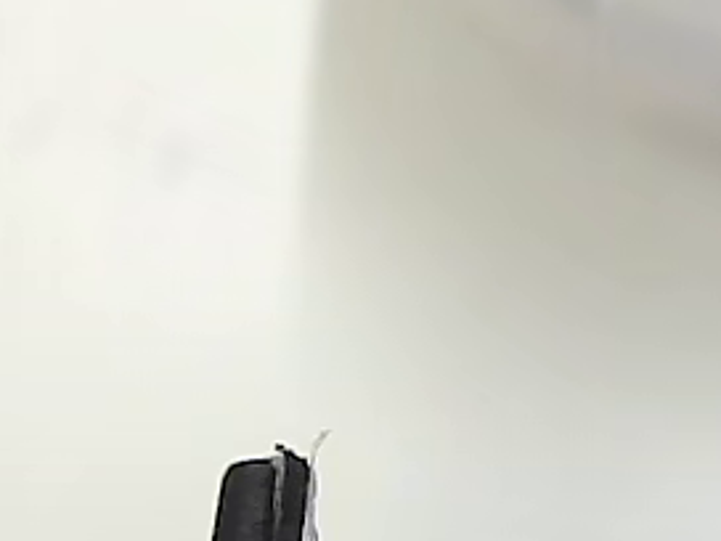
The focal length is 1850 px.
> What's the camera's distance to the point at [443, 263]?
Roughly 30.8 centimetres from the viewpoint.
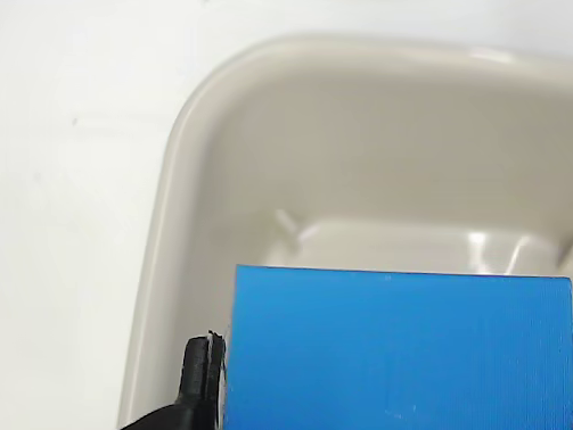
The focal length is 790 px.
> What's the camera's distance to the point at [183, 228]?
Roughly 24.1 centimetres from the viewpoint.
